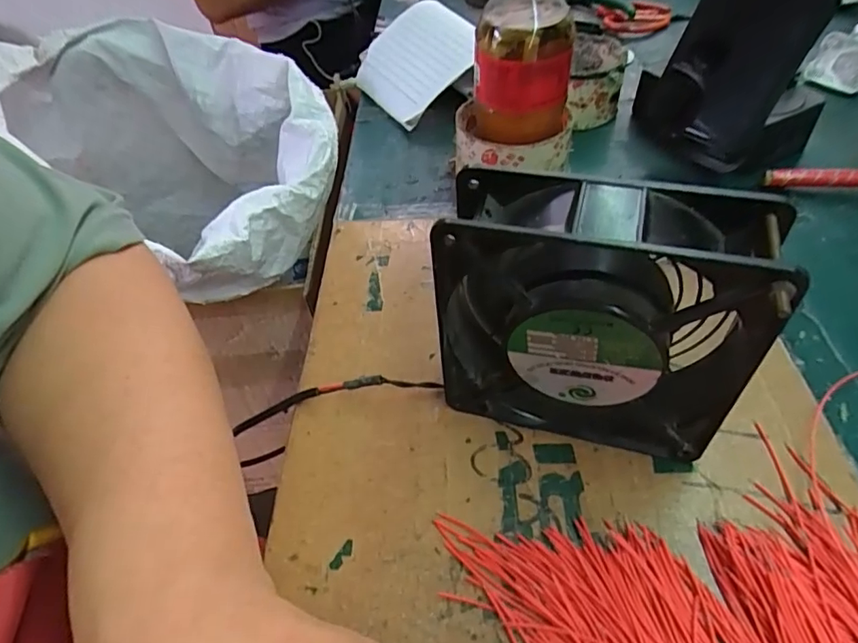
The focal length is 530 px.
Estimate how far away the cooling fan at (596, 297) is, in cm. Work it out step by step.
Opposite edges: (435, 290), (807, 290)
Real size ≈ 15.8 cm
Apparent size = 807 - 435 = 372 px
Depth = focal length * real size / apparent size = 530 * 15.8 / 372 = 22.5 cm
